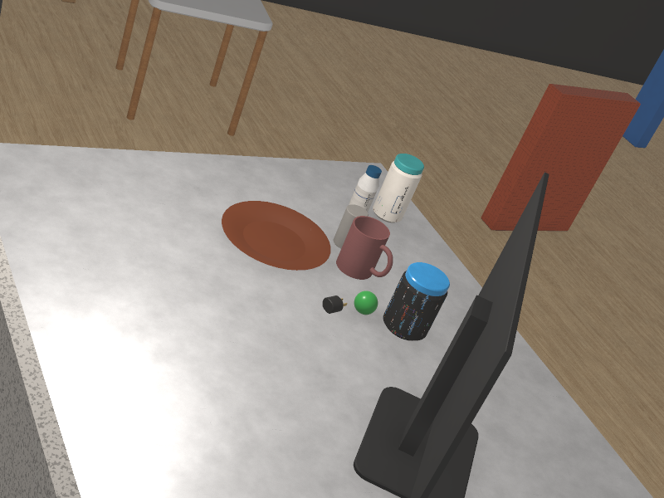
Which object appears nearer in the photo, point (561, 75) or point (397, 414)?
point (397, 414)

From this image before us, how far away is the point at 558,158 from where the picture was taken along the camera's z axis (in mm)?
3521

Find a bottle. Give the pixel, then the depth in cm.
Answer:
[367, 187], 192.2 cm

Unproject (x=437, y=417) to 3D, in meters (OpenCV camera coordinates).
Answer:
(0.152, 0.241, 1.358)

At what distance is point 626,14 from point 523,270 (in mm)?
4755

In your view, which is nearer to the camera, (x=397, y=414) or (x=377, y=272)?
(x=397, y=414)

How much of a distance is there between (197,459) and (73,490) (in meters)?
0.480

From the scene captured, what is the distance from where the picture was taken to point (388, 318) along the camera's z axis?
5.471 feet

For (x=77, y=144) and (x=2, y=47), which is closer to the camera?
(x=77, y=144)

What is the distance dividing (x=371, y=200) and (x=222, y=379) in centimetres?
64.4

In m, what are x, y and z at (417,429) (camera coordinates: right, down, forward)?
(0.127, 0.266, 1.395)

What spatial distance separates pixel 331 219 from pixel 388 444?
0.614 metres

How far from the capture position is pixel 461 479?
1.416 m

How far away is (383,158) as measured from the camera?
381.4 centimetres

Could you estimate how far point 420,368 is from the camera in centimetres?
161.7

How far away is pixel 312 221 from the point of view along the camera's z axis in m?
1.851

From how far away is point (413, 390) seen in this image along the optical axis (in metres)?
1.564

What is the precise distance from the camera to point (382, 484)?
1354mm
